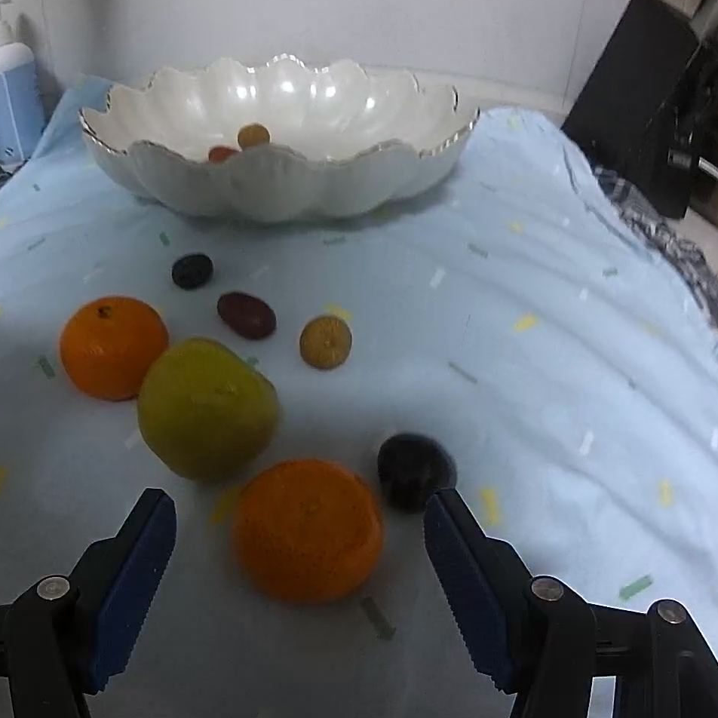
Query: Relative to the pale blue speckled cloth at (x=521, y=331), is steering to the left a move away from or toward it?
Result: away from
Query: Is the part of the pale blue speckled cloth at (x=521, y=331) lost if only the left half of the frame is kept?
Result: yes
